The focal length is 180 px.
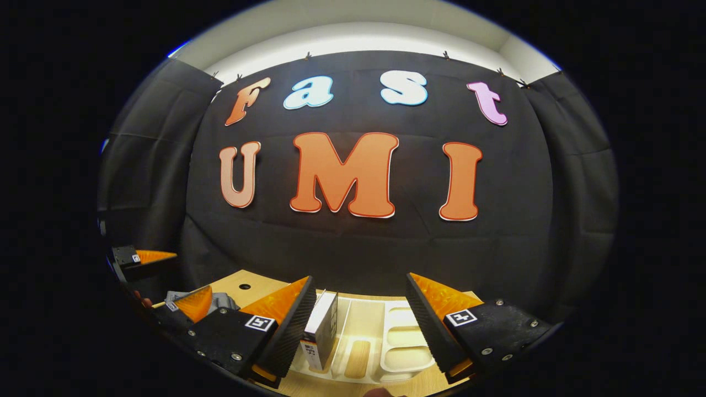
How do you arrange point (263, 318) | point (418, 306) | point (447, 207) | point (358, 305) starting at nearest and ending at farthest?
point (263, 318) < point (418, 306) < point (358, 305) < point (447, 207)

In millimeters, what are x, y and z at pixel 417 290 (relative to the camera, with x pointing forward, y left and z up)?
(111, -48, -74)

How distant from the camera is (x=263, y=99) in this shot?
63.0cm

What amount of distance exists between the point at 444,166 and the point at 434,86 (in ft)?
1.271

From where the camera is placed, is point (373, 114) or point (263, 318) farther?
point (373, 114)

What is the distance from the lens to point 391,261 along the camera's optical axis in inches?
23.30

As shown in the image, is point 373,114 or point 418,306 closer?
point 418,306

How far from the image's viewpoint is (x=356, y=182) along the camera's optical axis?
0.565 m

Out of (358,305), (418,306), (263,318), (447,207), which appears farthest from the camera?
(447,207)

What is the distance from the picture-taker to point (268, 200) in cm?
64.9

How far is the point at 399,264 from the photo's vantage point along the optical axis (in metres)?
0.589

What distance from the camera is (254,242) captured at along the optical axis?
0.690m

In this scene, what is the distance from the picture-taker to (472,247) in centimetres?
52.8

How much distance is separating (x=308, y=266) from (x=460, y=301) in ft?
2.181

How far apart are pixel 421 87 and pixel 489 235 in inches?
27.14

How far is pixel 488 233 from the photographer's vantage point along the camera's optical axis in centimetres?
51.0

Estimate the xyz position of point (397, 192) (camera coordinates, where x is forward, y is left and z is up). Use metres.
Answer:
(0.551, -0.140, 0.038)

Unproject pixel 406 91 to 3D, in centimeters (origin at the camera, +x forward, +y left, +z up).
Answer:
(52.2, -19.9, 47.9)

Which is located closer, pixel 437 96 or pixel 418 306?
pixel 418 306

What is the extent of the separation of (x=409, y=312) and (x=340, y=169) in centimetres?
50.6

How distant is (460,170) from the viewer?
1.665ft

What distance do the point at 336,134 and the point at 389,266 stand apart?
563mm

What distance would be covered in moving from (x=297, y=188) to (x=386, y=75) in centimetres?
63.1
